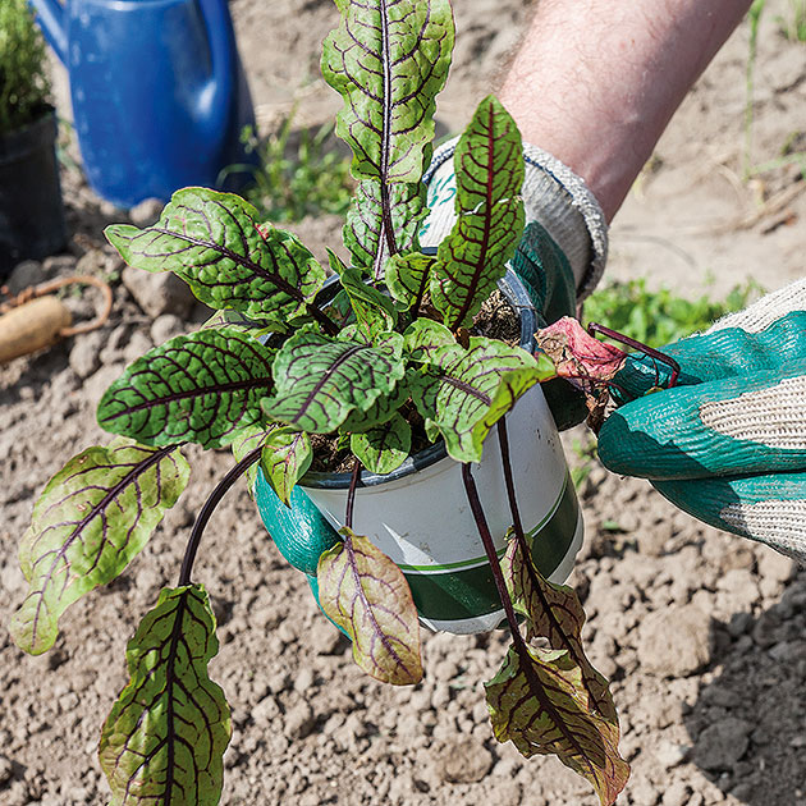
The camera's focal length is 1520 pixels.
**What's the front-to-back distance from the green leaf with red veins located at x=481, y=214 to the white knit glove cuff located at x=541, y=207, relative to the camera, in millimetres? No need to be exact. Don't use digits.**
one hundred ninety-one millimetres

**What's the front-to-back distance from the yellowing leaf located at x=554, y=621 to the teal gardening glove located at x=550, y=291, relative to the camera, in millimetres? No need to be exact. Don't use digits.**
one hundred eleven millimetres

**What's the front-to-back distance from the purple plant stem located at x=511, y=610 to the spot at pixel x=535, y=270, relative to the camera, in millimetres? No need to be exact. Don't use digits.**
one hundred sixteen millimetres

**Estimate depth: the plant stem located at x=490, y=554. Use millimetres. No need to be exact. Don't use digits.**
six hundred sixteen millimetres

